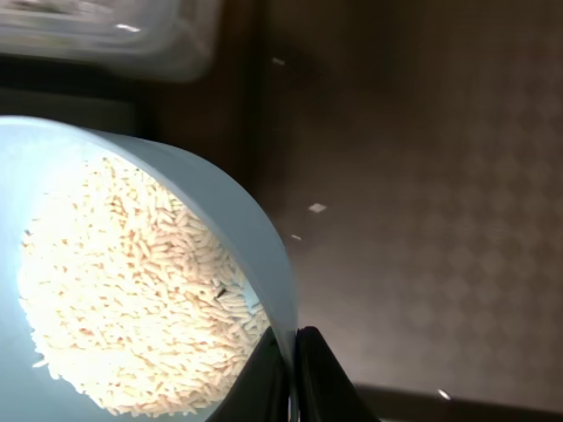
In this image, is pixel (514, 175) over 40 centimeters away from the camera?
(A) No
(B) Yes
A
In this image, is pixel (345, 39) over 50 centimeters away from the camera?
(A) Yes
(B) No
B
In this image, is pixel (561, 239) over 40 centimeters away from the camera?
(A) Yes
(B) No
B
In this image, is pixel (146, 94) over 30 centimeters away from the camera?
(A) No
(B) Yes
A
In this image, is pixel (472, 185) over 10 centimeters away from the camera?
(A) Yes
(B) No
A
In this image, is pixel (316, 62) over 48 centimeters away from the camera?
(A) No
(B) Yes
A
